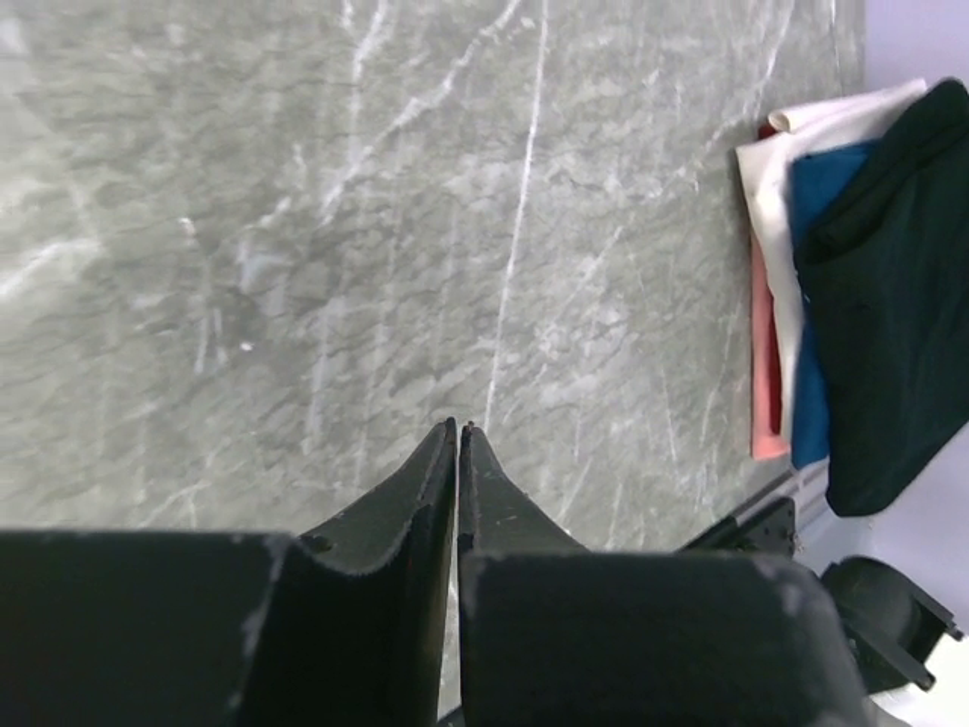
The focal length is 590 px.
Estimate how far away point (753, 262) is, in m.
0.48
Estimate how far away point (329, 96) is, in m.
0.27
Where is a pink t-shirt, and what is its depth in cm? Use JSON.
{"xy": [768, 379], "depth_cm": 48.9}
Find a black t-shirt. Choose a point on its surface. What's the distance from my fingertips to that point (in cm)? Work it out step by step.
Where the fingertips would meet: at (458, 438), depth ≈ 14.9 cm
Black t-shirt: at (901, 303), depth ≈ 38.0 cm
Forward = object depth − fingertip depth = 38.0 − 14.9 = 23.1 cm
Right of the fingertips ≈ 27.8 cm
Down from the fingertips ≈ -5.9 cm
Straight-line distance = √(forward² + right² + down²) = √(23.1² + 27.8² + (-5.9)²) = 36.6 cm
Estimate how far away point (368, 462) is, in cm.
30.9
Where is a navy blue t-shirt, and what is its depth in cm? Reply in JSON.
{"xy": [825, 197], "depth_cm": 40.2}
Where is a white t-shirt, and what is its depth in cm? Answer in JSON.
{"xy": [772, 197], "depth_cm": 41.6}
